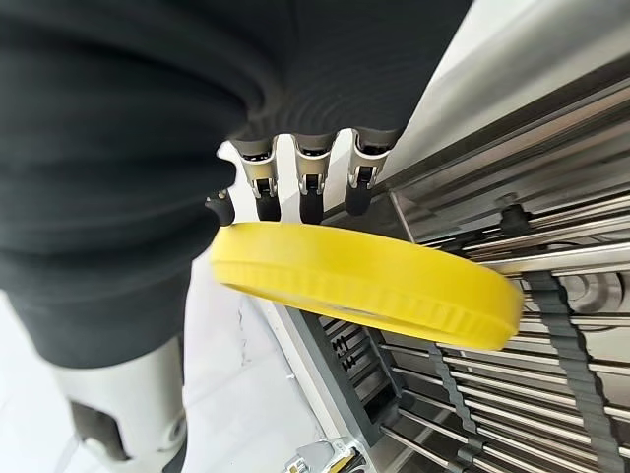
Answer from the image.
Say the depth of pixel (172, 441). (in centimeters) about 7.8 cm
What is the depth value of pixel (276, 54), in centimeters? about 5.8 cm
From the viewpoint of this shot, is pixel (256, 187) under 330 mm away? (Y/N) Y
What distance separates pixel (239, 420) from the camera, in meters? about 0.464 m
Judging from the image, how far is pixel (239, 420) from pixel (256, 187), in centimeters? about 42.1 cm
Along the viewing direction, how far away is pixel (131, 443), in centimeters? about 7.0 cm
